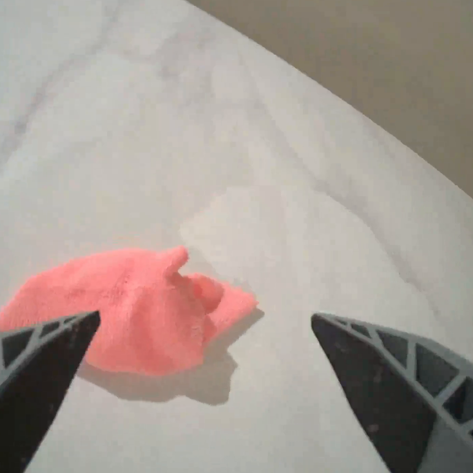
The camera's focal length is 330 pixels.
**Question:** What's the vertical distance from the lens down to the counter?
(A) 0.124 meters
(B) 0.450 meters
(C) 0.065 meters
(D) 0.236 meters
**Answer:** D

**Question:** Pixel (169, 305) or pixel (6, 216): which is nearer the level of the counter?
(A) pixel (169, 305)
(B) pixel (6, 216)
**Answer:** B

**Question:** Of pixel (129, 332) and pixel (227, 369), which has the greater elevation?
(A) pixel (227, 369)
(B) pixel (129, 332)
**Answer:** B

